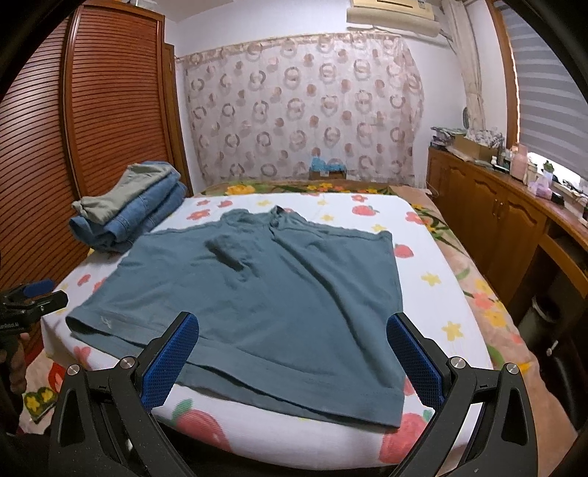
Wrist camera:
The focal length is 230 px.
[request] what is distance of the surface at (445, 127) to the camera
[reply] From the lens, the surface at (445, 127) is about 1.726 m away.
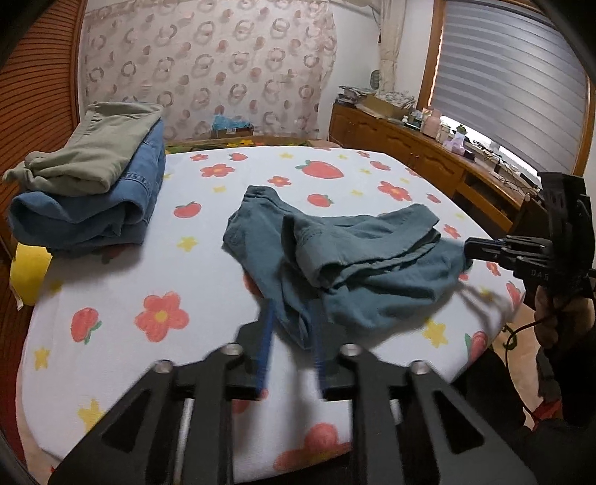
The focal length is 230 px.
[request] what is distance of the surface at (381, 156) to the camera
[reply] From the lens, the surface at (381, 156) is about 0.523 m away.
